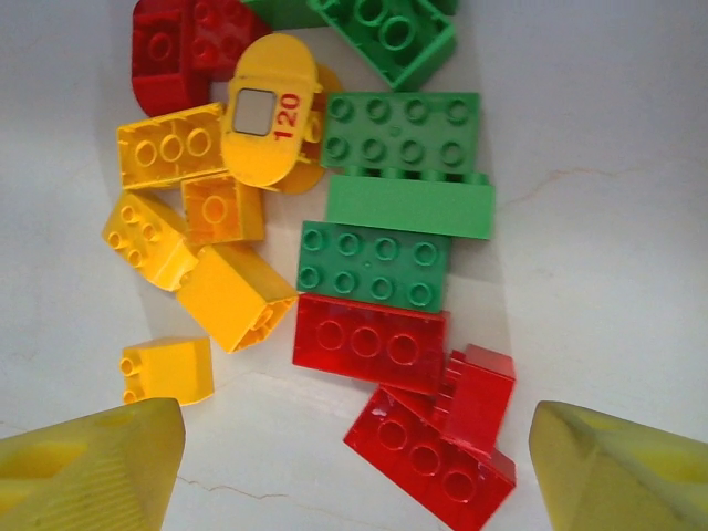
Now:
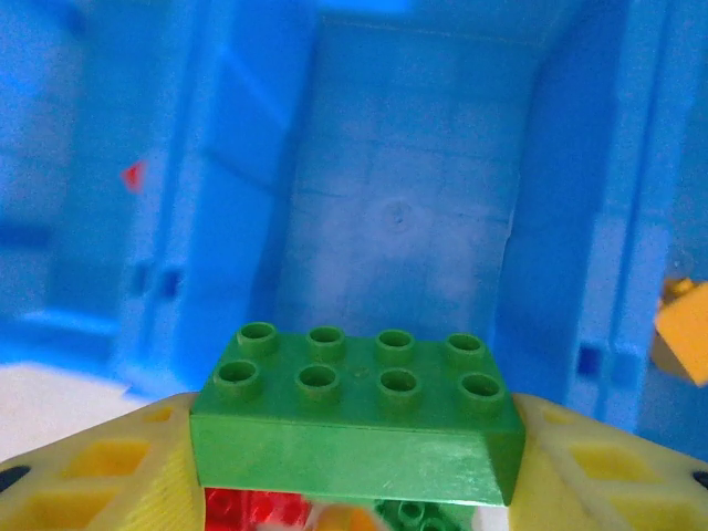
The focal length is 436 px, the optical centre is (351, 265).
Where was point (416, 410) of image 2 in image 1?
moved
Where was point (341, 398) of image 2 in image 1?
moved
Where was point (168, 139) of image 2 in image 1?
out of view
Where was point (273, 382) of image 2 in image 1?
moved
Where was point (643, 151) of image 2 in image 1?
out of view
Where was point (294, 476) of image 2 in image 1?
moved
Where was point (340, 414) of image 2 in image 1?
moved
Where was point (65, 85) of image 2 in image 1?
out of view
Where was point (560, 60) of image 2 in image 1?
out of view
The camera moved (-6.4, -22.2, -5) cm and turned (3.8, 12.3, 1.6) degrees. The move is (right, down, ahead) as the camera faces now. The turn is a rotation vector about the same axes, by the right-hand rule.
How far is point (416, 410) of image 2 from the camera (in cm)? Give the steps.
Same point in image 1: it moved, so can't triangulate
Estimated depth ≈ 8.0 cm
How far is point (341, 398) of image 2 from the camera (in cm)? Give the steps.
Same point in image 1: it moved, so can't triangulate
Estimated depth ≈ 8.4 cm
